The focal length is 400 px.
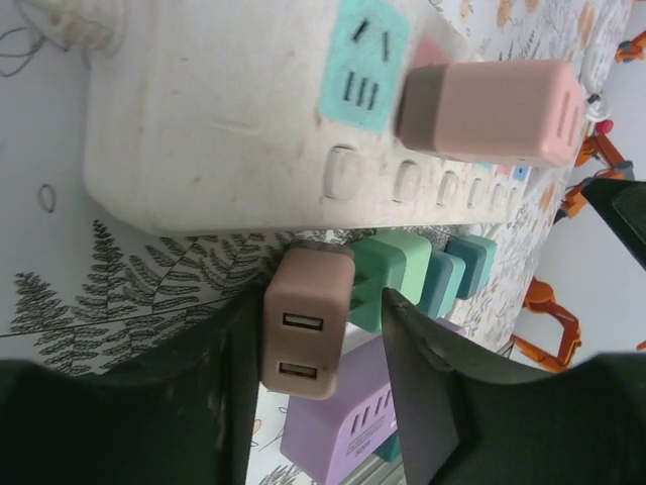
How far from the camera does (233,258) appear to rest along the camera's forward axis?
13.7 cm

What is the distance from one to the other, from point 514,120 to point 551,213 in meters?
0.61

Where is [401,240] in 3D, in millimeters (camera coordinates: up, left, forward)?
(1, -40, 193)

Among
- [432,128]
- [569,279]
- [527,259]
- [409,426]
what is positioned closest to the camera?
[409,426]

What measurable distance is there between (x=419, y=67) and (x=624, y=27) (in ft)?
2.28

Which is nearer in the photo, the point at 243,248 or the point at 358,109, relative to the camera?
the point at 358,109

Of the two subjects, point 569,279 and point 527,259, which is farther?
point 569,279

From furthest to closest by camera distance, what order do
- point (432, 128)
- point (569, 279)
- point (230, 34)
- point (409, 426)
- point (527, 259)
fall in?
point (569, 279) → point (527, 259) → point (432, 128) → point (409, 426) → point (230, 34)

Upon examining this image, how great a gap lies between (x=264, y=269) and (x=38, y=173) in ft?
0.27

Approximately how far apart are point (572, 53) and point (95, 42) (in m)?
0.48

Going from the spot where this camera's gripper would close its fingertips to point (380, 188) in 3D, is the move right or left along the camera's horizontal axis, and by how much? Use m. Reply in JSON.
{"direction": "right", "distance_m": 0.020}

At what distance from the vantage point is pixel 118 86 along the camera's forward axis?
73mm

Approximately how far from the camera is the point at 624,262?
65.8cm

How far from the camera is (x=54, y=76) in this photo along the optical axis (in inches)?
3.23

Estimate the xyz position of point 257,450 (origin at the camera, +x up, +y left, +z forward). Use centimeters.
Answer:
(-9.9, 2.9, 18.8)

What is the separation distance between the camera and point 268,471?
0.20 metres

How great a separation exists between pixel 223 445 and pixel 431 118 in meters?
0.11

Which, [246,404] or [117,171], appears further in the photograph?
[246,404]

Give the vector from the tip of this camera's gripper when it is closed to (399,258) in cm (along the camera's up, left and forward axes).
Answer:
(1.2, -3.5, 3.1)

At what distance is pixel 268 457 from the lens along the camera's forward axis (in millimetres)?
199

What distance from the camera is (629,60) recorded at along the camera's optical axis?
660 mm

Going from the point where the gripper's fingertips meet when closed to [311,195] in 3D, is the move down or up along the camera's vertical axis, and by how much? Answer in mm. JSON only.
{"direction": "up", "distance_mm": 32}

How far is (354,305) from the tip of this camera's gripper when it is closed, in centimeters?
4.3

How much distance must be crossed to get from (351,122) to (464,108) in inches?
1.31

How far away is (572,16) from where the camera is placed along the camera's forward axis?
1.202 ft

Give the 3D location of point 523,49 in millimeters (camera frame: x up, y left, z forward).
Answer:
(144, -152, 291)

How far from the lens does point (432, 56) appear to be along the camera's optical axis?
136 millimetres
